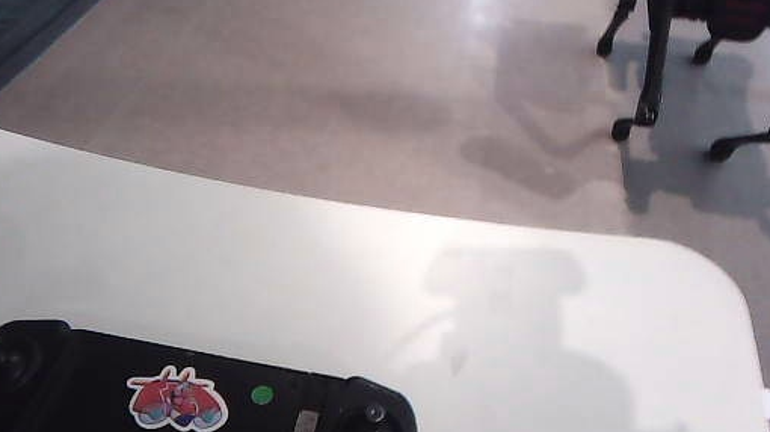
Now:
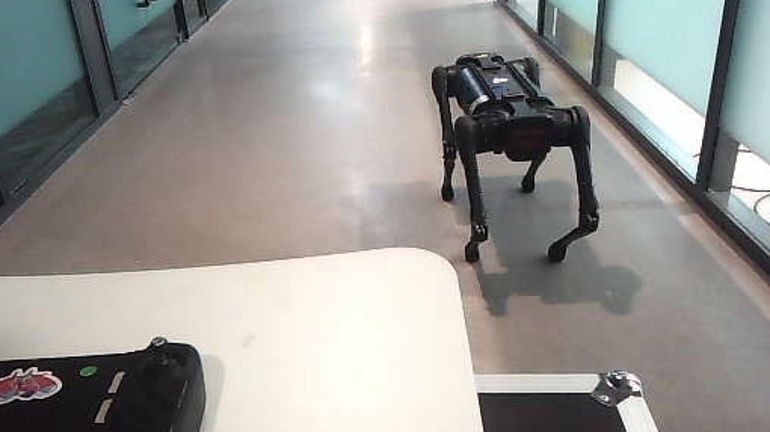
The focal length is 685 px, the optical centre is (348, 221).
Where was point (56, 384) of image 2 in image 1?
[221, 409]
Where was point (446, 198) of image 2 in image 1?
[601, 53]
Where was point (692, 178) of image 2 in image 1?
out of view
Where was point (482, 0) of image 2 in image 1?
out of view
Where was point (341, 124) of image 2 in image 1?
out of view
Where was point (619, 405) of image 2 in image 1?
out of view
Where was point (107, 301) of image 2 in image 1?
[272, 243]
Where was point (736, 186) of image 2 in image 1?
out of view
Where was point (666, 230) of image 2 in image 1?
out of view
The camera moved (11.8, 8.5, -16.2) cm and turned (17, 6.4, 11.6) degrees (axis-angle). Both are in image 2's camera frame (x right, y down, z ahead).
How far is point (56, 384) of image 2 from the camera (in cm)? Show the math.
In image 1: (221, 409)
Lens distortion: small
With the camera's turn undone = (221, 409) rotated by (-17, -6.4, -11.6) degrees = (186, 699)
Shift in y = 699 − 384 = 315 px
Pixels from centre = 699 − 221 = 478 px
Depth = (focal length × move down − pixels from centre × move ahead) / shift = (685 × 8.5 − 478 × (-16.2)) / 315 = (5822.5 − (-7743.6)) / 315 = 13566.1 / 315 = 43.1 cm
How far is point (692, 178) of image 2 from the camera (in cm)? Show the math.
In image 1: out of view, so can't triangulate
Depth ≈ 210.4 cm
